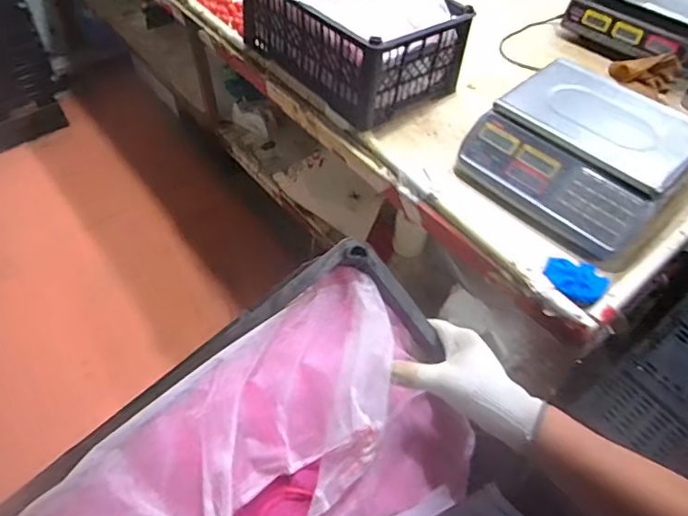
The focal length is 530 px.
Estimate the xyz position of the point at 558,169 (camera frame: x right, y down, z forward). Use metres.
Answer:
(0.365, -0.152, 0.882)

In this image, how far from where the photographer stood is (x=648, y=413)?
100.4cm

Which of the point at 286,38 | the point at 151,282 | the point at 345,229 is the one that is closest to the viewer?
the point at 286,38

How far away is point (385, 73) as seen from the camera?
0.980m

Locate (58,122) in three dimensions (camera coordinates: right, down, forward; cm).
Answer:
(-120.6, -57.6, 220.8)

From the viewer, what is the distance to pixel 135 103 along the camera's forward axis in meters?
2.439

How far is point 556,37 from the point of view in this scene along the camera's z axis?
4.339ft

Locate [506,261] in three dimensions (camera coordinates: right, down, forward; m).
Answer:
(0.256, 0.003, 0.830)

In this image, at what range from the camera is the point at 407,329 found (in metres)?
0.547

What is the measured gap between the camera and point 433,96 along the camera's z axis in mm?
1133

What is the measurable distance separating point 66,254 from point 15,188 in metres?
0.456

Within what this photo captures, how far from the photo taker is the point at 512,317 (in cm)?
112.7

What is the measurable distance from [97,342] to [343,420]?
143.4 cm

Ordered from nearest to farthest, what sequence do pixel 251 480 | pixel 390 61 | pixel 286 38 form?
pixel 251 480 → pixel 390 61 → pixel 286 38

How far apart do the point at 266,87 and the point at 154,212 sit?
96.8 cm

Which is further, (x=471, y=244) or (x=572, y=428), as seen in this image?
(x=471, y=244)

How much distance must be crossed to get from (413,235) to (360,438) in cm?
88.3

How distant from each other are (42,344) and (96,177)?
27.54 inches

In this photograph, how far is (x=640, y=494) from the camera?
1.418 feet

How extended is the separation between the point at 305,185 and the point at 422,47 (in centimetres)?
53.2

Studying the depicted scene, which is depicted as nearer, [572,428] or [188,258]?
[572,428]

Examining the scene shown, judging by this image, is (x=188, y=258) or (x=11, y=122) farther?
(x=11, y=122)

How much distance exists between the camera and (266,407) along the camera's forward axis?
46.3 cm
